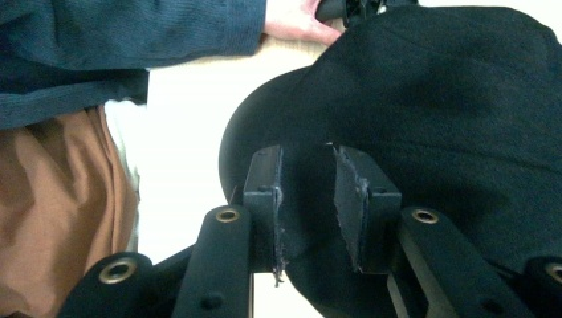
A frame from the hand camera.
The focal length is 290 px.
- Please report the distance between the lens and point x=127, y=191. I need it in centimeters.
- The camera is 38.5 centimeters from point x=127, y=191.
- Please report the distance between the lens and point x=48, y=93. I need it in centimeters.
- The camera is 32.1 centimeters from point x=48, y=93.
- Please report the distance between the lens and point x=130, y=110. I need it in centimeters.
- The camera is 39.3 centimeters from point x=130, y=110.
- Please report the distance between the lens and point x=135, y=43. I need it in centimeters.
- The camera is 31.5 centimeters from point x=135, y=43.
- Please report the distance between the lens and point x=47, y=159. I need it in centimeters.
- The camera is 33.6 centimeters from point x=47, y=159.
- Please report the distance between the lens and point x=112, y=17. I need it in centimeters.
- The camera is 29.4 centimeters from point x=112, y=17.
